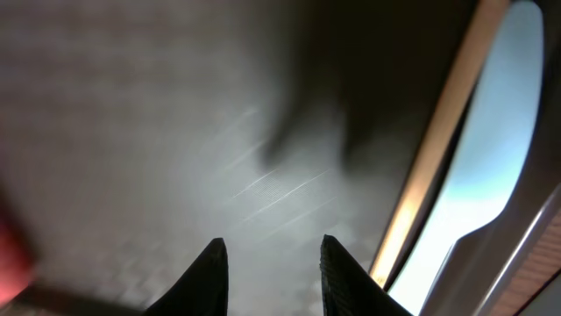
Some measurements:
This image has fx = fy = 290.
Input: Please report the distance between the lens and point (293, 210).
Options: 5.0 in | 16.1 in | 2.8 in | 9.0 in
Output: 5.0 in
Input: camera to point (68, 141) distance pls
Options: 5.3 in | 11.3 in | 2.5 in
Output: 5.3 in
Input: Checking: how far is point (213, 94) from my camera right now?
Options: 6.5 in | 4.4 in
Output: 4.4 in
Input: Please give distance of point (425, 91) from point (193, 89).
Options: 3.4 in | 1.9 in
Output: 3.4 in
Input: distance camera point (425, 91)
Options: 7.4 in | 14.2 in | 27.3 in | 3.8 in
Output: 3.8 in
